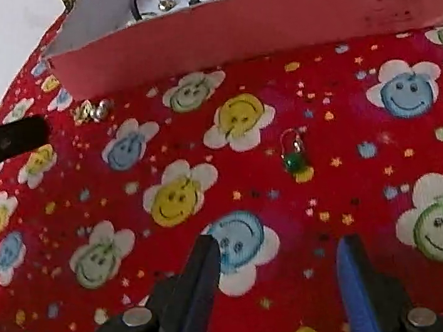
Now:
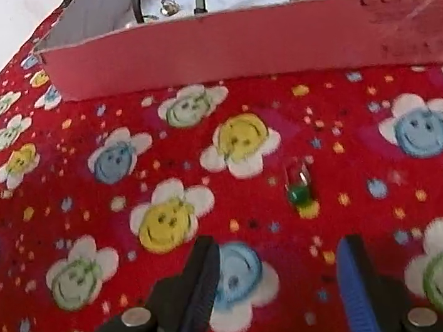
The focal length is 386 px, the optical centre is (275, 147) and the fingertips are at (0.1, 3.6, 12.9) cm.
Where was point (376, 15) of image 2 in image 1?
out of view
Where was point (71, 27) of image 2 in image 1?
[75, 32]
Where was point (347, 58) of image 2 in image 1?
[334, 32]
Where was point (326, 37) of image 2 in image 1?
[311, 15]
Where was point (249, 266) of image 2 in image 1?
[252, 231]
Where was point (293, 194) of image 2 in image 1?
[288, 162]
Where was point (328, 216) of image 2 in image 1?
[322, 179]
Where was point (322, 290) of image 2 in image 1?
[319, 248]
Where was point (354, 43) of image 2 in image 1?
[338, 17]
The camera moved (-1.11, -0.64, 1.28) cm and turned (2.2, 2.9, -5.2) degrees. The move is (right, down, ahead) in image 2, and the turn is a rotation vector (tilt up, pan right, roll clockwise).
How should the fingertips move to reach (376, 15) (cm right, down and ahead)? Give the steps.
Same point in image 1: out of view, so can't triangulate
Estimated depth ≈ 17.9 cm
Right of the camera ≈ 5.0 cm
Down from the camera ≈ -6.6 cm
Offset = (right, down, depth) − fingertips = (5.0, -6.6, 17.9) − (0.1, 3.6, 12.9) = (4.9, -10.2, 5.0) cm
Is that point where the fingertips would close? no
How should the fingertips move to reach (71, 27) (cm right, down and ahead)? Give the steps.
Same point in image 1: (75, 32)
Lens distortion: too large to triangulate
Estimated depth ≈ 25.9 cm
Right of the camera ≈ -15.9 cm
Down from the camera ≈ -9.3 cm
Offset = (right, down, depth) − fingertips = (-15.9, -9.3, 25.9) − (0.1, 3.6, 12.9) = (-16.0, -12.9, 13.0) cm
Is that point where the fingertips would close? no
